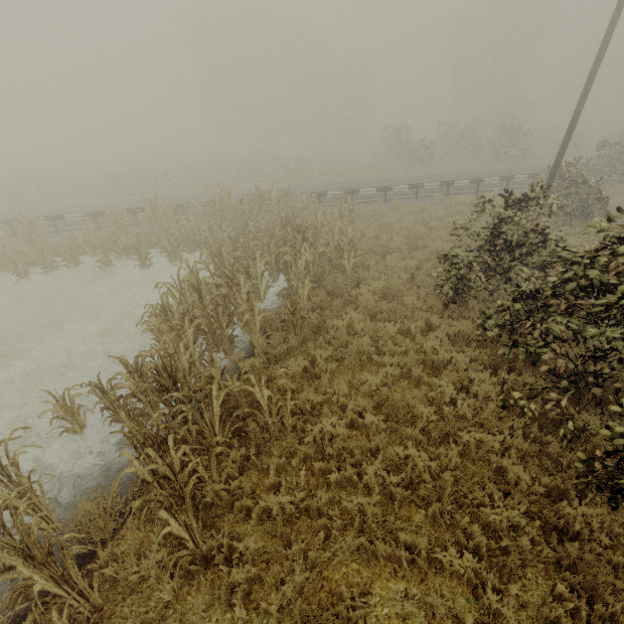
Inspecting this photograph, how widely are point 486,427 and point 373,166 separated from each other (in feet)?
96.1

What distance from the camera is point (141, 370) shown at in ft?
19.6

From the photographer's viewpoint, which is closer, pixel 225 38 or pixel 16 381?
pixel 16 381

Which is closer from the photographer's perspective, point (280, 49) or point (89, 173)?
point (89, 173)

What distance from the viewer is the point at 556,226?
13.5 m

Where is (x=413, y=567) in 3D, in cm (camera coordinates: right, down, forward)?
(131, 329, 412)

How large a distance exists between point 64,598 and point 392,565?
3.76m

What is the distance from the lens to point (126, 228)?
15.8 m

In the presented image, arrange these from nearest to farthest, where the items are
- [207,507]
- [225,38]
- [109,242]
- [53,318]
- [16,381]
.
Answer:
[207,507] < [16,381] < [53,318] < [109,242] < [225,38]

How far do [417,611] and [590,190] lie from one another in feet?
53.9

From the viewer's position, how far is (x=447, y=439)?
5518 mm

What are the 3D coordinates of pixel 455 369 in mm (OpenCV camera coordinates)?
(3079, 1243, 6874)

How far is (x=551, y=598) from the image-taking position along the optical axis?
3593 mm

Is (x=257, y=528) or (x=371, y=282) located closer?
(x=257, y=528)

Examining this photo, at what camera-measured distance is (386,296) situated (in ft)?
33.0

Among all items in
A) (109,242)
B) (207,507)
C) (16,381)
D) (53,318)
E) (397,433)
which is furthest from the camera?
(109,242)

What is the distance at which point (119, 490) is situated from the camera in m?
5.25

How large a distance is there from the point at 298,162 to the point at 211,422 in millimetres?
28127

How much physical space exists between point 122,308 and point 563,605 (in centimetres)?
1296

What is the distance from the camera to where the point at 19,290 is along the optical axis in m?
13.3
